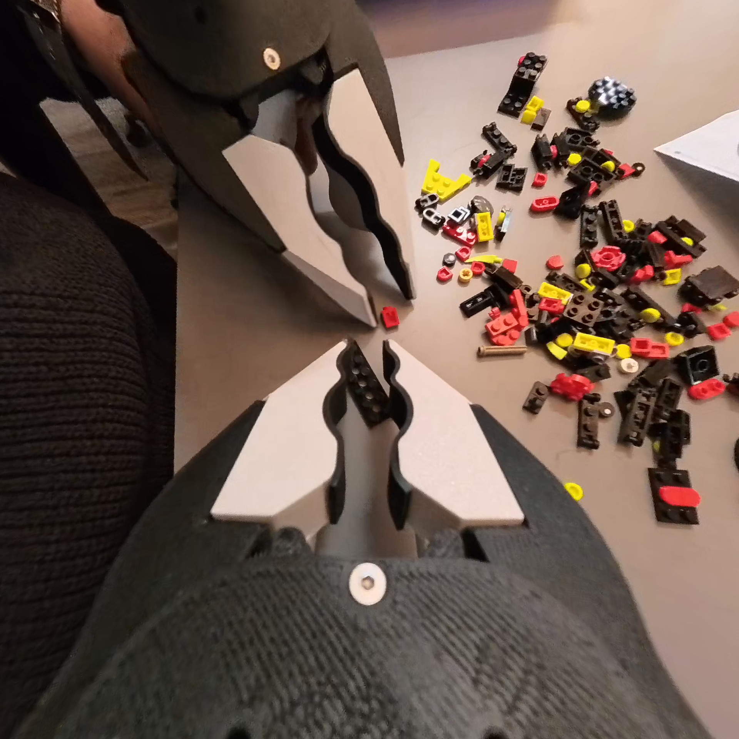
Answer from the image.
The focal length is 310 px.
1. How much farther than the surface at (706, 553) is the surface at (476, 37) from the camera? [cm] Number only.
10.2
2. how far is it the surface at (157, 230) to the surface at (706, 553)
[cm] Number only.
141.0
3. Say the depth of the surface at (390, 206). [cm] Number only.
15.0
